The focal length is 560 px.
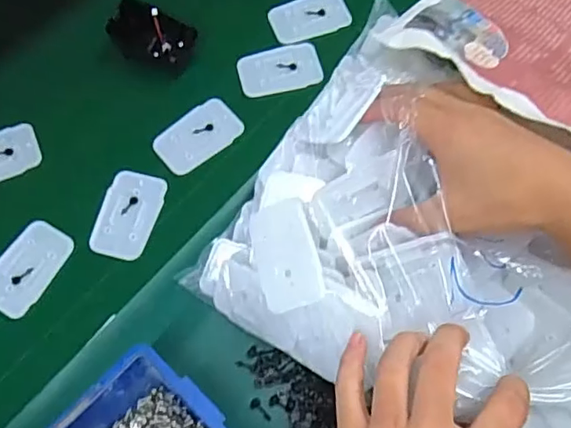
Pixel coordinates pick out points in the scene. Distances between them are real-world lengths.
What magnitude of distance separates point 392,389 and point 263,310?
108 mm

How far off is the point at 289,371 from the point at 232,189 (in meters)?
0.147

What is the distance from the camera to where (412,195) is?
34.1 centimetres

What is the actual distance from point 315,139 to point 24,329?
0.823 feet

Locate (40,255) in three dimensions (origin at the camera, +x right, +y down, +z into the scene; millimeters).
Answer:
(-186, 32, 424)

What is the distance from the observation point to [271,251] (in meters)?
0.363

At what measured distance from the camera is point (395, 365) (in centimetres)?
29.5

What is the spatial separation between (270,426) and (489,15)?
362mm

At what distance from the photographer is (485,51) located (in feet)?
1.334

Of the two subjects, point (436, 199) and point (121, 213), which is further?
point (121, 213)

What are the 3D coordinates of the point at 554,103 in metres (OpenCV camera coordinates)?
(0.182, -0.075, 0.374)

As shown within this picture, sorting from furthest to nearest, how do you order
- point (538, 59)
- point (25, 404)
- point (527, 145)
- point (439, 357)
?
point (538, 59) → point (25, 404) → point (527, 145) → point (439, 357)

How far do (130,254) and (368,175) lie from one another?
18.9 cm

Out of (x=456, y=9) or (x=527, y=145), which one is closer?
(x=527, y=145)

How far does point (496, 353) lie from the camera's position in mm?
324

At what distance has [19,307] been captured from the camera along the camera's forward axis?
0.411 metres

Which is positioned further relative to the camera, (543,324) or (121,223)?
(121,223)

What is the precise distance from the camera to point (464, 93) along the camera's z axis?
374mm

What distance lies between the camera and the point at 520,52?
1.384 feet

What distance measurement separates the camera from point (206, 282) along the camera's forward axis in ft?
1.310

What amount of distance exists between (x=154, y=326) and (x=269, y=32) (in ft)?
0.896

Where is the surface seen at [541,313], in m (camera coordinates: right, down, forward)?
(0.153, 0.059, 0.331)

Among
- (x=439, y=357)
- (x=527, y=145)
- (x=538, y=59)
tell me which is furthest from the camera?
(x=538, y=59)
